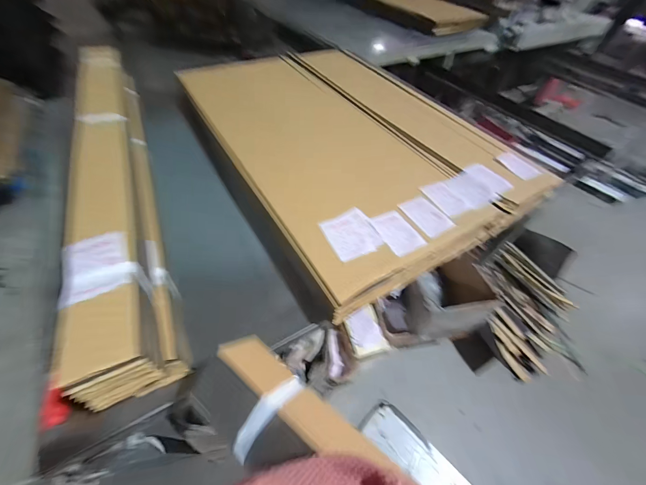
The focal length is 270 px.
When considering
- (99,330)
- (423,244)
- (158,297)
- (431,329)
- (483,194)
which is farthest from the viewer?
(431,329)

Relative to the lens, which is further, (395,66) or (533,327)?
(395,66)

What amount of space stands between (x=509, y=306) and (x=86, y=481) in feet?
5.528

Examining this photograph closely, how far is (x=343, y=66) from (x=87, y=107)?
93.0cm

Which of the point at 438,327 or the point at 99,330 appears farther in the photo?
the point at 438,327

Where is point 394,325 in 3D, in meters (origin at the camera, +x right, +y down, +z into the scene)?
(0.307, 0.360, 1.185)

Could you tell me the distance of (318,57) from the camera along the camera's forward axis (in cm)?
119.9

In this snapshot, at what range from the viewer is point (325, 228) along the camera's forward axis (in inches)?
21.90

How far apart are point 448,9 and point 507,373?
204.0cm

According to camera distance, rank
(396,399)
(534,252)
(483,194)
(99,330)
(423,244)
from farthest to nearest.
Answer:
(534,252)
(396,399)
(483,194)
(423,244)
(99,330)

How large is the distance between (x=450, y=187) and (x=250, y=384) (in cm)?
61.0

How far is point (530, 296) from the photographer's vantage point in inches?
58.31

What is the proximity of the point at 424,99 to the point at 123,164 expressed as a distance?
37.21 inches

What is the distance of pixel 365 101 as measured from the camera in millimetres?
1132

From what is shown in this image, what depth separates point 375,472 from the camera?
0.245 metres

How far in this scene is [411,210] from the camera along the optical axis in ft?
2.063

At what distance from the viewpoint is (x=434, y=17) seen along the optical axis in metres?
1.665

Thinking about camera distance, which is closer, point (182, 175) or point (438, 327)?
point (182, 175)

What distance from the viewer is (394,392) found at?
51.88 inches

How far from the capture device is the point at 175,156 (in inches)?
21.48

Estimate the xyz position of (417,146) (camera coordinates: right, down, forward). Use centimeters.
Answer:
(27.2, -27.7, 78.9)

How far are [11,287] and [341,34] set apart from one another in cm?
244.6

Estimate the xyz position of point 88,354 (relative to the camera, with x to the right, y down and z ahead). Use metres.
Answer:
(-0.270, 0.129, 0.316)
